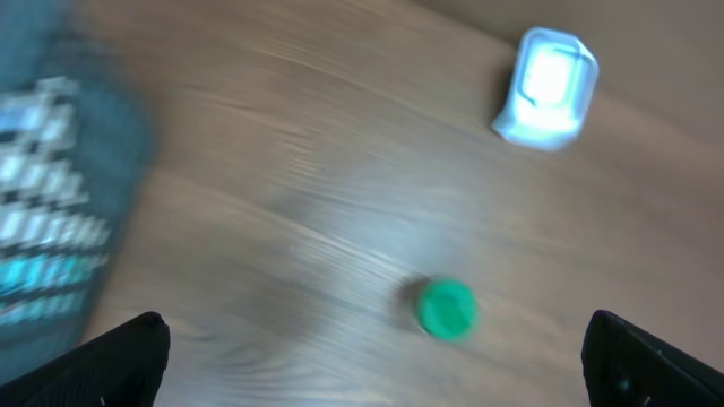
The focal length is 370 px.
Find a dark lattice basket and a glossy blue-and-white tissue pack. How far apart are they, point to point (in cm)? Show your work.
Dark lattice basket: at (76, 146), depth ≈ 29.5 cm
Glossy blue-and-white tissue pack: at (541, 118), depth ≈ 48.3 cm
Offset across the image ≈ 47.3 cm
Depth offset = 48.3 - 29.5 = 18.8 cm
Distance = √(offset across the image² + depth offset²) = √(47.3² + 18.8²) = 50.9 cm
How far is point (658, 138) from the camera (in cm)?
58.1
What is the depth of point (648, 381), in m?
0.070
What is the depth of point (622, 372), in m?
0.078
